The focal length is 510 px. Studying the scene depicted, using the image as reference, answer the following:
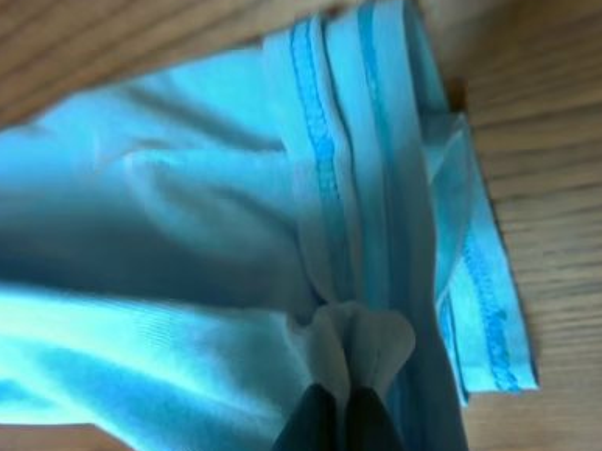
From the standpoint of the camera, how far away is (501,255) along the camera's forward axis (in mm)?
183

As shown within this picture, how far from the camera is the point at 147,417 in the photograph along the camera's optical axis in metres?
0.237

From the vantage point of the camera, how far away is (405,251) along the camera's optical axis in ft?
0.526

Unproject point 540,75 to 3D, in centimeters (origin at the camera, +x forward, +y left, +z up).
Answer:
(15.1, -7.4, 4.7)

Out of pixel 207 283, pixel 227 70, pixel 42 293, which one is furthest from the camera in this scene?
pixel 42 293

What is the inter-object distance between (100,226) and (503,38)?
0.175 metres

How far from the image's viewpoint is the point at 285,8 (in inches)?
6.44

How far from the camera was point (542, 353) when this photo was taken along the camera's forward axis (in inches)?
7.98

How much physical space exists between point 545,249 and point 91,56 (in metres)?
0.183

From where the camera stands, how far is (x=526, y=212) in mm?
174

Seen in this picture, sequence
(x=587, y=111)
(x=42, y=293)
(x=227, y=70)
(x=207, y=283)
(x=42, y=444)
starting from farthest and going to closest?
(x=42, y=444)
(x=42, y=293)
(x=207, y=283)
(x=227, y=70)
(x=587, y=111)

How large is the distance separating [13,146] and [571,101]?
0.221m

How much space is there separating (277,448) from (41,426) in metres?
0.346

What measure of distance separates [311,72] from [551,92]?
0.249 feet

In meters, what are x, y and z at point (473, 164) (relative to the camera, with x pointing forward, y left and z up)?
(0.169, -0.059, 0.021)

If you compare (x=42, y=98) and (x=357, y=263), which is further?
(x=42, y=98)

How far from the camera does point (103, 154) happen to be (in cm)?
21.0

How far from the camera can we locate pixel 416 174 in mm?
157

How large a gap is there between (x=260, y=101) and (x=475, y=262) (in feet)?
0.321

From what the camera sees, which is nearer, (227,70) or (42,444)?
(227,70)

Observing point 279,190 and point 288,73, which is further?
point 279,190

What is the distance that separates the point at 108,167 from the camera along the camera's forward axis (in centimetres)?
21.1

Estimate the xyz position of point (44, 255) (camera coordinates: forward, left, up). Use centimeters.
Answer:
(23.8, 11.6, -1.4)
